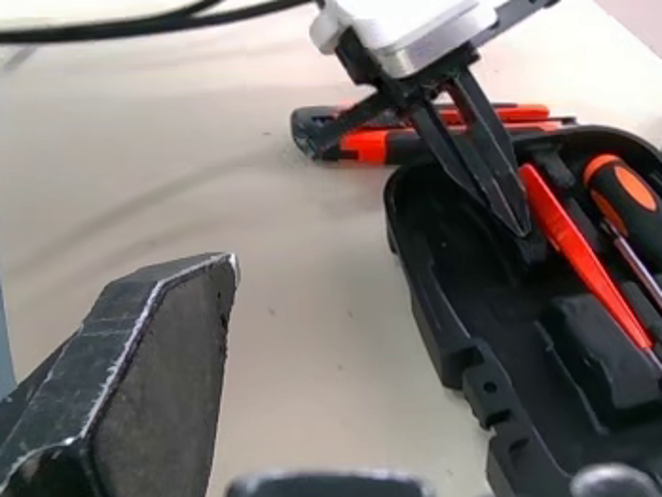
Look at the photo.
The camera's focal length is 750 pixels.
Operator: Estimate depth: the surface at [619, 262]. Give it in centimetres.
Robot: 29.0cm.
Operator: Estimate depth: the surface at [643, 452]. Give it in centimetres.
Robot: 22.9cm.
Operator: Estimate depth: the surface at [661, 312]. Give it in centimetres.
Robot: 26.8cm.
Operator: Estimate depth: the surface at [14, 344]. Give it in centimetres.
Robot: 27.9cm.
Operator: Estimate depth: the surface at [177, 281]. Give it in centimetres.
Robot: 8.3cm.
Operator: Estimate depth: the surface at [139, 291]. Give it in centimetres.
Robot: 7.9cm.
